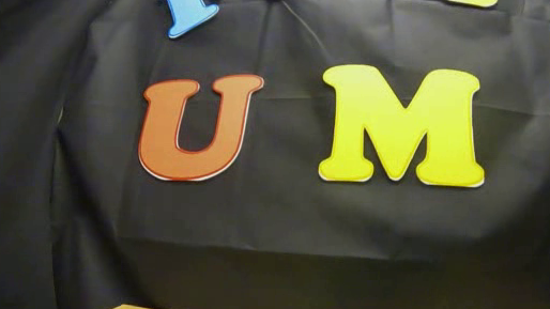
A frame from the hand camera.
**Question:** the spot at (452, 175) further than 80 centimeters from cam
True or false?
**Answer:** false

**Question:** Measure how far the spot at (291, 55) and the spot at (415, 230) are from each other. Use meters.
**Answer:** 0.530 meters

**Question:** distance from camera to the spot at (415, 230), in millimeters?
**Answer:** 593 millimeters

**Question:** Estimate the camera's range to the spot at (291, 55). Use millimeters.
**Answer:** 794 millimeters

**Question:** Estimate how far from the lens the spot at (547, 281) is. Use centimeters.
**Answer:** 50.1 centimeters

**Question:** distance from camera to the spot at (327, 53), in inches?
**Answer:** 30.1 inches

